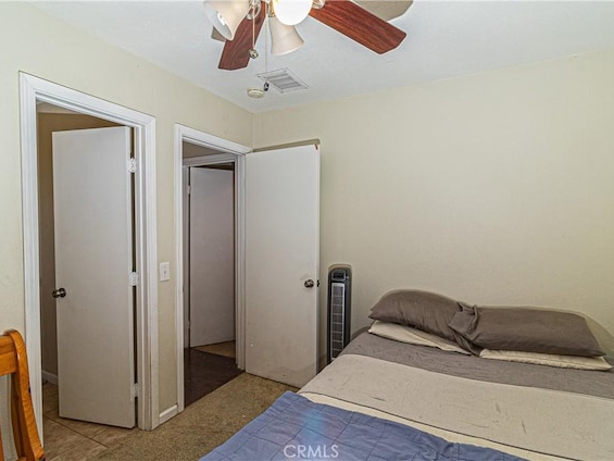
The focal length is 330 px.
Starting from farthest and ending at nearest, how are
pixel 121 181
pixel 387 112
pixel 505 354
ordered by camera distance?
pixel 387 112
pixel 121 181
pixel 505 354

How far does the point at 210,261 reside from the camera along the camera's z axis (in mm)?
3981

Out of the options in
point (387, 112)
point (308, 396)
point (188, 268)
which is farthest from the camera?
point (188, 268)

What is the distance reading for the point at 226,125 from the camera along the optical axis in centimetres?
294

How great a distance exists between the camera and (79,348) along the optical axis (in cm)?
239

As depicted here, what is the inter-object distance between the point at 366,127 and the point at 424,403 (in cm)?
212

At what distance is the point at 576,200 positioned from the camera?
2081 millimetres

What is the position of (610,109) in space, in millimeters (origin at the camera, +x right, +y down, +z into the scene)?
(1893, -756, 1988)

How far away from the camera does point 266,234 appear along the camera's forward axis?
3021 mm

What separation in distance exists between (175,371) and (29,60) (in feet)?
6.84

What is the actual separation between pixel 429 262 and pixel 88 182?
2.57 m

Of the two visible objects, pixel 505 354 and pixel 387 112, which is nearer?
pixel 505 354

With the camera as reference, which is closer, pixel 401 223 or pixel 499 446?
pixel 499 446

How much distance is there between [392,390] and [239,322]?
2044mm

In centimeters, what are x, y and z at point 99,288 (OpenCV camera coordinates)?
(-145, 41, 234)

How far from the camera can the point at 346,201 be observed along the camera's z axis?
288 centimetres

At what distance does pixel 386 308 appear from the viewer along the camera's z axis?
2.36m

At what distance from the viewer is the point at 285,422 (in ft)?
4.18

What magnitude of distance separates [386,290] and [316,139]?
1.48 m

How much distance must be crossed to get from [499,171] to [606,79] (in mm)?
784

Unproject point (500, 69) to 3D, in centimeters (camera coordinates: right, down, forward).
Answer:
(136, -114, 227)

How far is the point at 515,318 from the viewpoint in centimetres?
197

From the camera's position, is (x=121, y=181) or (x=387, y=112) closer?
(x=121, y=181)
